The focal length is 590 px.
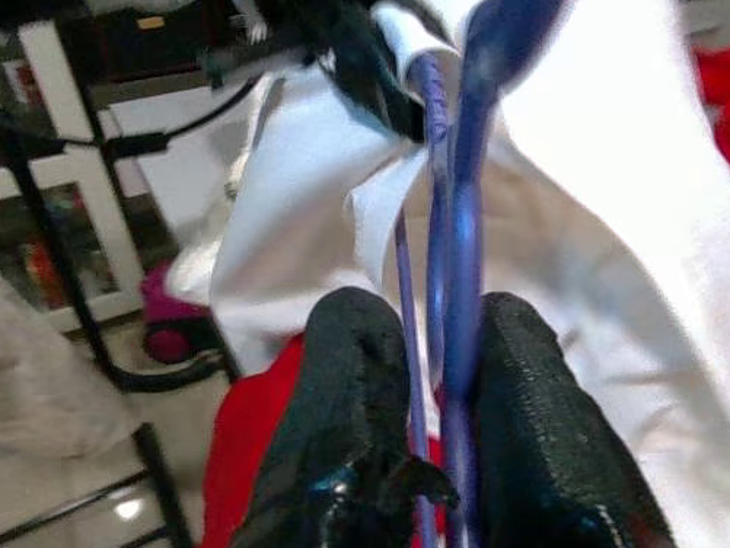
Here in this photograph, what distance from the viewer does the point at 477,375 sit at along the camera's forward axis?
79 mm

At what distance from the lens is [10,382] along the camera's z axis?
27.97 inches

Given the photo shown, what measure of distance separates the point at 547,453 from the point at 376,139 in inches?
6.32

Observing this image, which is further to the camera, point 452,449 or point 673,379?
point 673,379

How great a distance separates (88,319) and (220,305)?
2.181 feet

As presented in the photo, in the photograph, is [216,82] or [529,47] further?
[216,82]

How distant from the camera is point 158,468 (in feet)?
3.43

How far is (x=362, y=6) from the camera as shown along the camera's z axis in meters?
0.19

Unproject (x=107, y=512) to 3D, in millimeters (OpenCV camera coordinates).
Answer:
(-460, 426, 1059)

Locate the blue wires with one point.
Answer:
(465, 222)

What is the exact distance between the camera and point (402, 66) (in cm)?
16.3

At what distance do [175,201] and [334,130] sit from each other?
301 millimetres

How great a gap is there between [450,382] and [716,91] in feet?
1.40

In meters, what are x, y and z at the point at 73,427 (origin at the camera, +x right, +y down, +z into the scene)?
(-0.366, 0.194, 0.748)

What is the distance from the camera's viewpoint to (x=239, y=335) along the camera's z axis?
304 mm

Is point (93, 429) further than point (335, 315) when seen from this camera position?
Yes

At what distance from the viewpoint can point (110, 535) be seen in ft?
3.35

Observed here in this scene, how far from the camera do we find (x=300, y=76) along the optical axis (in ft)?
0.79
